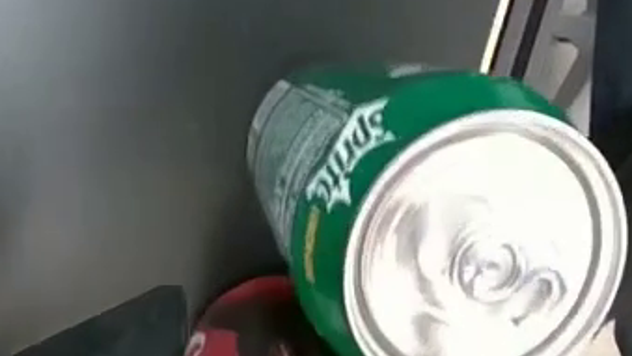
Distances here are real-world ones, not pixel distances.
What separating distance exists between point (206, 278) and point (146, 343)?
0.14m

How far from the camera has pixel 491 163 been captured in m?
0.10

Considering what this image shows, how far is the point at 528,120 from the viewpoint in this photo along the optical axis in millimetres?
103

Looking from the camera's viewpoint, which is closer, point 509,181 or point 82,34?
point 509,181

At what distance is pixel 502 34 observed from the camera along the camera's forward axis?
0.24 metres

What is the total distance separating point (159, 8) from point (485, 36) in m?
0.12

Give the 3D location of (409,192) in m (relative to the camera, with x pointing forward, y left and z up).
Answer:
(0.103, -0.016, -0.003)

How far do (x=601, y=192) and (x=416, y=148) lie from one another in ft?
0.12

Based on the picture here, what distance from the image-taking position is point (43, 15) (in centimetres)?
19.7

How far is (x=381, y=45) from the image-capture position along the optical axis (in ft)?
0.74

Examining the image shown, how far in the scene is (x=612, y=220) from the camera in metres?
0.11

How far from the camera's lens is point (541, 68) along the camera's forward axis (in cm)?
24.0

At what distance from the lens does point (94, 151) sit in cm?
21.0

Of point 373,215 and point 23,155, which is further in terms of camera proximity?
point 23,155

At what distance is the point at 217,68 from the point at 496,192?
13.1 centimetres

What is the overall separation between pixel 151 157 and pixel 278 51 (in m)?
0.06

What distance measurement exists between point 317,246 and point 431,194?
0.075ft

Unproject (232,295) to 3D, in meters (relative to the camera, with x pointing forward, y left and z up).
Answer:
(0.213, 0.029, -0.042)

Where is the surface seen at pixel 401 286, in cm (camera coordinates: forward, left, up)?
(10.6, -1.5, -1.9)

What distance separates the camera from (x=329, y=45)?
0.22 meters
